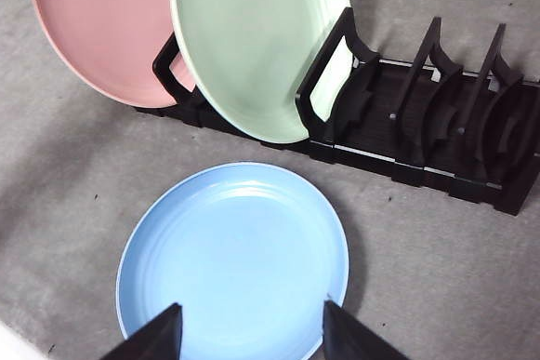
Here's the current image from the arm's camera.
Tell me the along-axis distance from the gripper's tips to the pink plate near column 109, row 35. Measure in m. 0.36 meters
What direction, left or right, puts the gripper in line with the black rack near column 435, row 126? right
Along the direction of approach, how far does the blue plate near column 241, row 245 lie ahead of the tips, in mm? 233 millimeters
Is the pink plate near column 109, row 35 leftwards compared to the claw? yes
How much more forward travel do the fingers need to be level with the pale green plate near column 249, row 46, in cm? 28 centimeters
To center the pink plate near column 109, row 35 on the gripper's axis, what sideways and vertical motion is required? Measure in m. left: 0.14 meters, up: 0.09 meters
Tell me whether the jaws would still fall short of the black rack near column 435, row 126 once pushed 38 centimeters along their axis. no
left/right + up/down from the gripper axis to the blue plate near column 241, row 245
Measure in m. left: 0.01 meters, down: 0.09 meters
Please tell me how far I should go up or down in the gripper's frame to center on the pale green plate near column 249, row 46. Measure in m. up: 0.08 meters
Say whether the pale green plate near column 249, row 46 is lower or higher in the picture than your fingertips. higher
